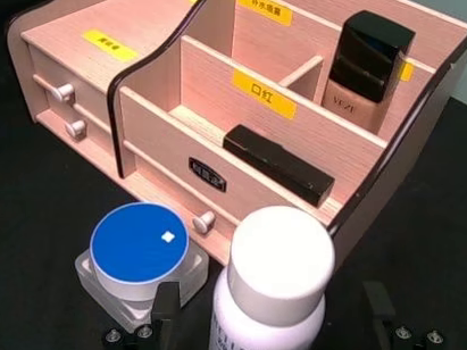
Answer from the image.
[request] Would you mind estimating how wide the small blue-lidded jar is (m)? Roughly is fine.
[reply] 0.05 m
[request] What distance is the small blue-lidded jar from the camera at (m)? Roughly is fine.
[reply] 0.25 m
[request] Which would the camera see as farther away: the yellow label at <270, 98> or the bottle at <268, 308>?
[reply] the yellow label
